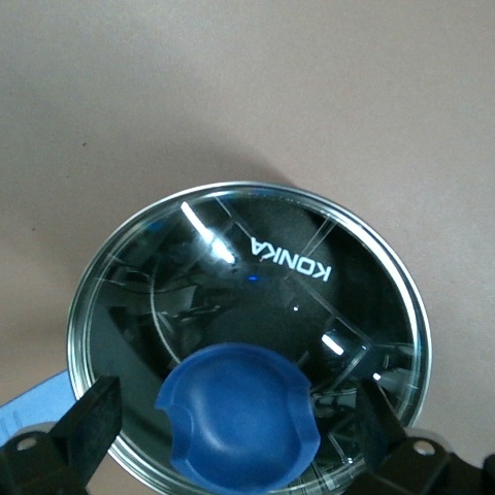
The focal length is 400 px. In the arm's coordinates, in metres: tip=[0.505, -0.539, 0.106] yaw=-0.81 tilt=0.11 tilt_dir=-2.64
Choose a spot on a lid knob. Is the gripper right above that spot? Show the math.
Lid knob: at (237, 429)
Spot straight below the gripper: (239, 403)
Error right in the picture ≈ 0.002 m
Error up in the picture ≈ 0.004 m
Picture right, in the arm's axes = (cos(yaw), sin(yaw)) = (cos(-0.81), sin(-0.81)) = (0.689, -0.724)
Picture up, in the arm's axes = (-sin(yaw), cos(yaw)) = (0.724, 0.689)
Move = error right × picture right + error up × picture up = 0.002 × (0.689, -0.724) + 0.004 × (0.724, 0.689) = (0.004, 0.001) m
New position = tip + move = (0.505, -0.539) + (0.004, 0.001) = (0.509, -0.538) m
Length of the move = √(0.004² + 0.001²) = 0.004 m
Lined up (within 0.02 m)? 0.004 < 0.02, so yes
